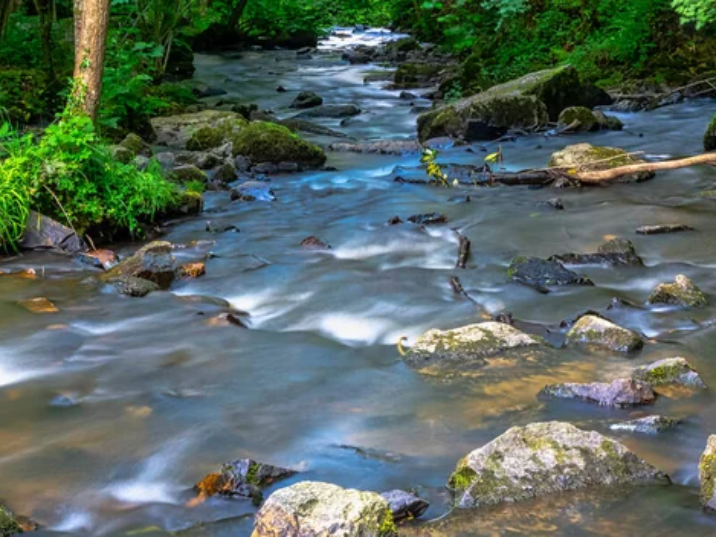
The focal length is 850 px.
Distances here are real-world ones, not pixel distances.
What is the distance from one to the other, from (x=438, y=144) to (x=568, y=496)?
35.1 feet

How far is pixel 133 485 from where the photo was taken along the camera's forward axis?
4.05m

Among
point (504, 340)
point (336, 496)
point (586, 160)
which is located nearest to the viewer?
point (336, 496)

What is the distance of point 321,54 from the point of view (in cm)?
2986

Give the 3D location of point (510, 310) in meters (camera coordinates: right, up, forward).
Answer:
(1.15, -0.32, 6.40)

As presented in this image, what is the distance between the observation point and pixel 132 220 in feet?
28.1

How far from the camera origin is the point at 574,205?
9.55 m

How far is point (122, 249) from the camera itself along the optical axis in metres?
8.37

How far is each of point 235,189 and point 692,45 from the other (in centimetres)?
1107

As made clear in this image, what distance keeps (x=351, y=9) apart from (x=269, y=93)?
72.1 ft

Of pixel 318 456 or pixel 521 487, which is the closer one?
pixel 521 487

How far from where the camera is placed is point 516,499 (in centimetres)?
357

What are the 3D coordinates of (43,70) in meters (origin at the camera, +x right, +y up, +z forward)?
(-6.06, 3.81, 16.21)

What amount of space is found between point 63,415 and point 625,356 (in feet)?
11.2

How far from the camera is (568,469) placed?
3659 millimetres

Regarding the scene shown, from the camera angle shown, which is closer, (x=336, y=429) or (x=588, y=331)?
(x=336, y=429)

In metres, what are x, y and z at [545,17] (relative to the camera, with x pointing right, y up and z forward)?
(4.57, 6.11, 20.68)

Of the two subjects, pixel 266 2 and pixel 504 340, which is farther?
pixel 266 2

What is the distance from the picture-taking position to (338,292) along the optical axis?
7.18 m

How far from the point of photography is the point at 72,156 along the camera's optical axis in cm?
823

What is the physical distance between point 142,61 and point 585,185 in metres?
11.1

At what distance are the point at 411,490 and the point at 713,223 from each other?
5819mm

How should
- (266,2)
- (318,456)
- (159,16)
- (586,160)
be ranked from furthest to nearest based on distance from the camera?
(266,2), (159,16), (586,160), (318,456)
